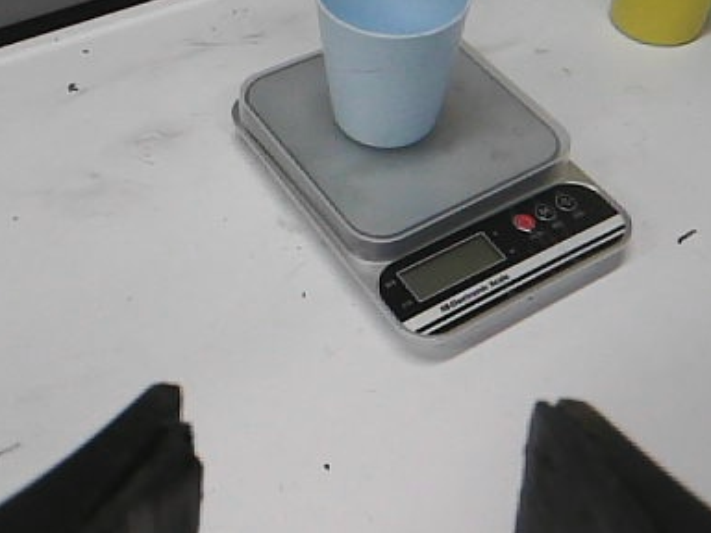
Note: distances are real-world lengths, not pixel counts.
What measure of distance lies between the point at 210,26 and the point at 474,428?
1.098ft

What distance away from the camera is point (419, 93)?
17.38 inches

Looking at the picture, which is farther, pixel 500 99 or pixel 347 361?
pixel 500 99

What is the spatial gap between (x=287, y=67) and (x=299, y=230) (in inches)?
3.84

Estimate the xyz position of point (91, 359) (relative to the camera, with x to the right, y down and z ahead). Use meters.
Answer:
(-0.125, 0.044, 0.436)

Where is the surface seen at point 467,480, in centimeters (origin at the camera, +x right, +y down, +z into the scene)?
(4.9, 9.4, 39.9)

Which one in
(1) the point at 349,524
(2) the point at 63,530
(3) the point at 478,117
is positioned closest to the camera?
(2) the point at 63,530

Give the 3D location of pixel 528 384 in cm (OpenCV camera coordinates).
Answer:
(8.2, 5.6, 43.1)

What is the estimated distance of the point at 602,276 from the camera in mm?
474

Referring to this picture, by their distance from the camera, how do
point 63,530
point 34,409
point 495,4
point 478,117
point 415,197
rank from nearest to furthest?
point 63,530
point 34,409
point 415,197
point 478,117
point 495,4

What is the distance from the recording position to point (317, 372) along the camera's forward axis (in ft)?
1.421

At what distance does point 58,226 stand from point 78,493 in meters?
0.424

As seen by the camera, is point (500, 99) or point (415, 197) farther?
point (500, 99)

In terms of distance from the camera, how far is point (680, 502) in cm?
9.0

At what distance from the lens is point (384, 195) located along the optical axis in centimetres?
45.5

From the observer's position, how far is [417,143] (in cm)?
47.9

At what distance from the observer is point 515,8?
0.626 metres

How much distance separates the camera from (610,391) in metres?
0.429

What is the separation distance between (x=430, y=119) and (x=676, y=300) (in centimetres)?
15.7

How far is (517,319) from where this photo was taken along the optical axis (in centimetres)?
45.2

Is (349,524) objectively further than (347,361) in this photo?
No

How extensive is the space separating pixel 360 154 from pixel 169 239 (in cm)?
11.1
